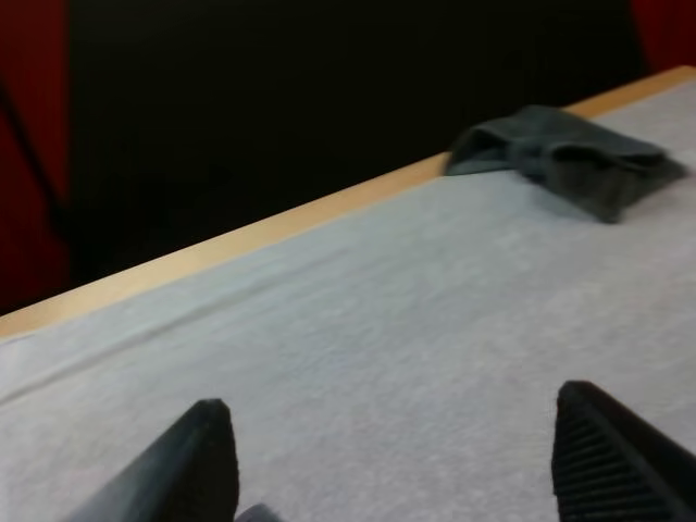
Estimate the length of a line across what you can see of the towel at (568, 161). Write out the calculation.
Actual size ≈ 20.6 cm
Endpoints: (468, 131), (657, 188)
Size in the image = √((657 - 468)² + (188 - 131)²) = 197 px
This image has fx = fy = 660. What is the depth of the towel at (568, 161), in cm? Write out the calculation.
Depth = focal length × actual size / size in the image = 660 × 20.6 / 197 = 69.0 cm
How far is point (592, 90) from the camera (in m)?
1.274
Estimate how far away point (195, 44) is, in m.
1.006
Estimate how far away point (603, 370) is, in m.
0.477
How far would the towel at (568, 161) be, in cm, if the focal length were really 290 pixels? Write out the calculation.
Depth = focal length × actual size / size in the image = 290 × 20.6 / 197 = 30.3 cm
